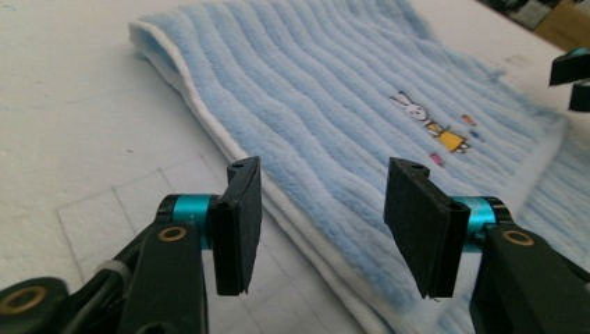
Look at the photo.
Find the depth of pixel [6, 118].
5.1 inches, roughly.

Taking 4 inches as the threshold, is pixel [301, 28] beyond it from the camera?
yes

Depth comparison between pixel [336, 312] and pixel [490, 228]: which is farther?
Pixel [336, 312] is more distant.

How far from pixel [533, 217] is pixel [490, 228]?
Best guess: 6.0 inches.

